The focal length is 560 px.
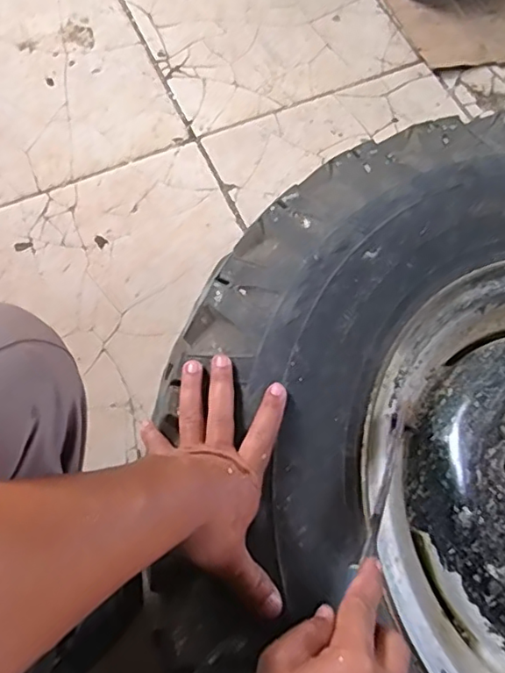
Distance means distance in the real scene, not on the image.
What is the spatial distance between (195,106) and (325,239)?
393 mm

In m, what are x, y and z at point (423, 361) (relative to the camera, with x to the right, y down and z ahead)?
(0.163, 0.019, 0.581)

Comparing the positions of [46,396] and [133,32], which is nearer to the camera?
[46,396]

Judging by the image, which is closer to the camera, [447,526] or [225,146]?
[447,526]

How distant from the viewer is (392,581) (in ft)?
1.606

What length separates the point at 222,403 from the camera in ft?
1.502

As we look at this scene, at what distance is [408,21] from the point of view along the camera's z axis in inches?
34.91

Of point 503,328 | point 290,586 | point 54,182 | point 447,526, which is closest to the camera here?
point 290,586

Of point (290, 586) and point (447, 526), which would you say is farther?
point (447, 526)

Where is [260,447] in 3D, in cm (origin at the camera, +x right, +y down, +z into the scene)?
(0.4, 7.9, 44.4)

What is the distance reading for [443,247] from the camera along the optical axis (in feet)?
1.771

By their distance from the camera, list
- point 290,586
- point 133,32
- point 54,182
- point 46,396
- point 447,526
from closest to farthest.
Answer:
point 46,396 → point 290,586 → point 447,526 → point 54,182 → point 133,32

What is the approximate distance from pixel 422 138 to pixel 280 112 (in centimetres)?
28.6

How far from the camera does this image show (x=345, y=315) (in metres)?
0.503

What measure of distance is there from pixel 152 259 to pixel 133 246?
3.1 cm

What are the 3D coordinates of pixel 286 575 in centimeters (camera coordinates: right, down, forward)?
(2.1, 16.7, 44.2)

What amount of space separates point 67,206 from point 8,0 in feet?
1.295

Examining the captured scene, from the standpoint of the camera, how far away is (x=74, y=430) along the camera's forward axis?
1.044 ft

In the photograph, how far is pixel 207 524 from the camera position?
36.5 cm

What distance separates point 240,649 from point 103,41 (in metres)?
0.793

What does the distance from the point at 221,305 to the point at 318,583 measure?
0.224 meters

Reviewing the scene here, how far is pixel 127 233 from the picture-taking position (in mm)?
717

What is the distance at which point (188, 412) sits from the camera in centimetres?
45.9
